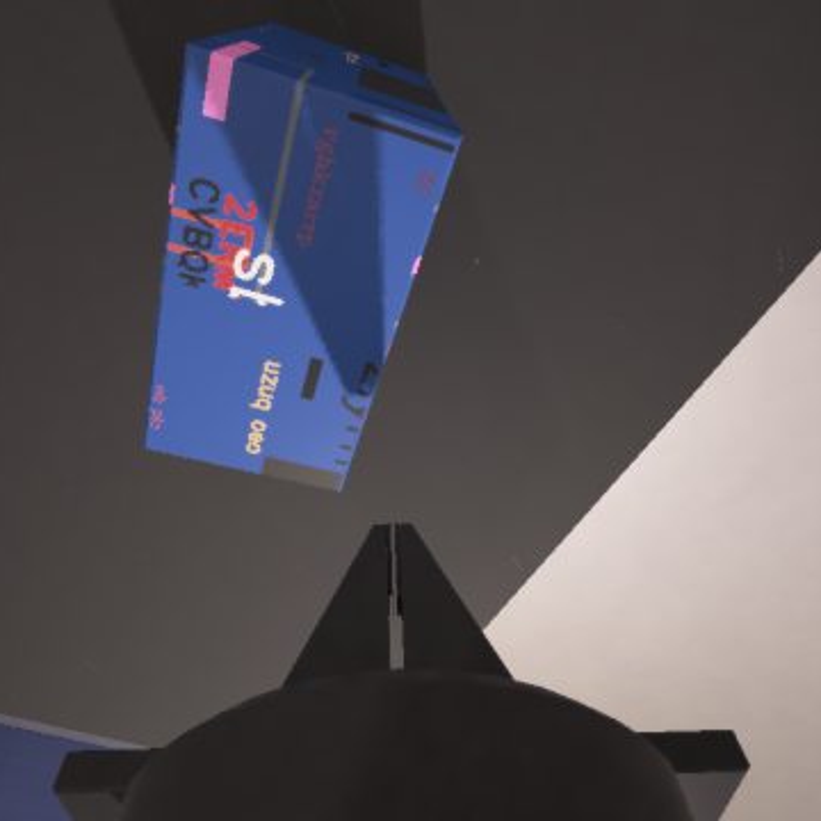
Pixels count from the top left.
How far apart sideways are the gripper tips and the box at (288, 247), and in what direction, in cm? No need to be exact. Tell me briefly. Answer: About 2 centimeters left.
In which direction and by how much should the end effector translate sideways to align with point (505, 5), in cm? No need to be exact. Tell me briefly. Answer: Probably 3 centimeters right.
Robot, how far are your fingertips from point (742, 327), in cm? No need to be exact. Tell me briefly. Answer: Something like 17 centimeters.
